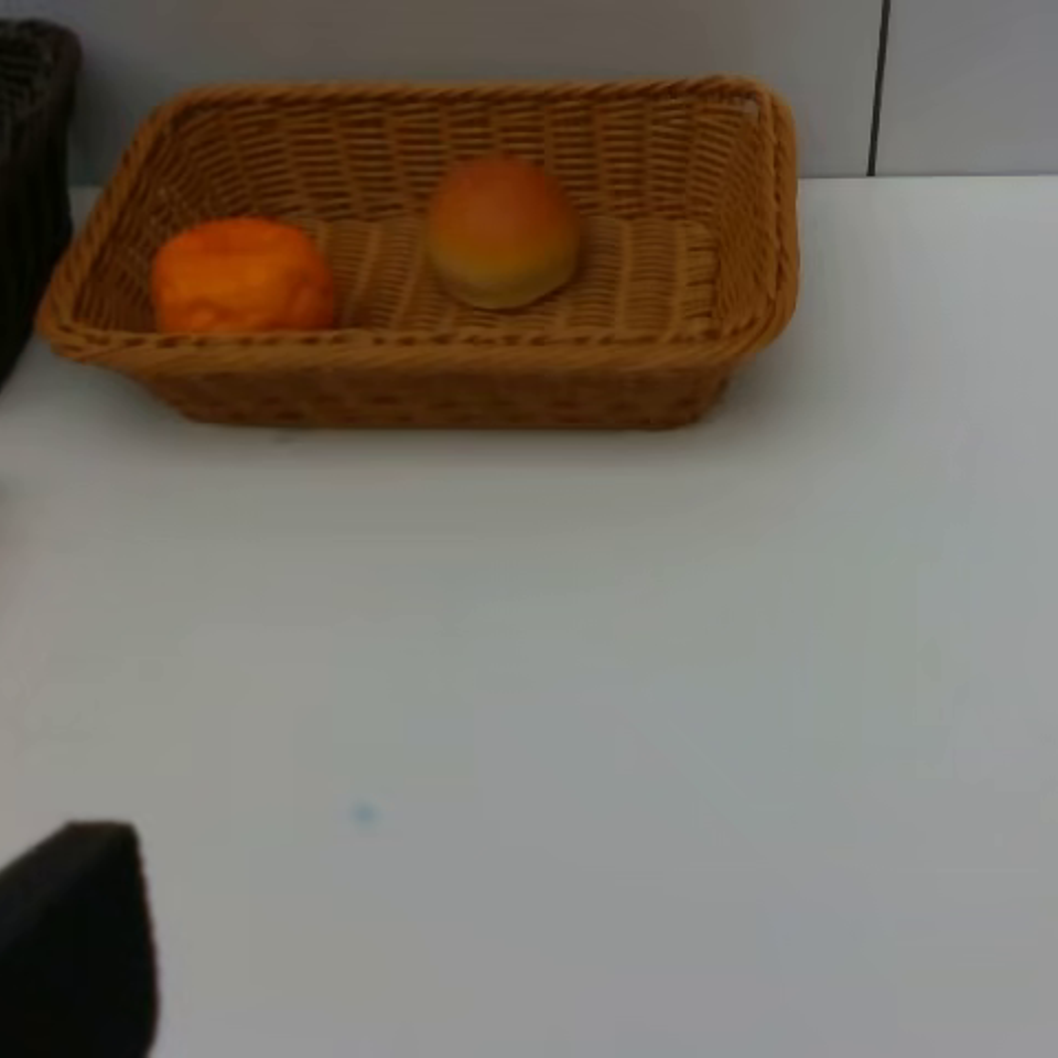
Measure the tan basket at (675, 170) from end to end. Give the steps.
True size ≈ 29.1 cm
Opposite edges: (59, 263), (797, 250)
Apparent size = √((797 - 59)² + (263 - 250)²) = 738 px
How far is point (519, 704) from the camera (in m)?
0.46
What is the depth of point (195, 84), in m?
0.64
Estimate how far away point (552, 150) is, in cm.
61.6
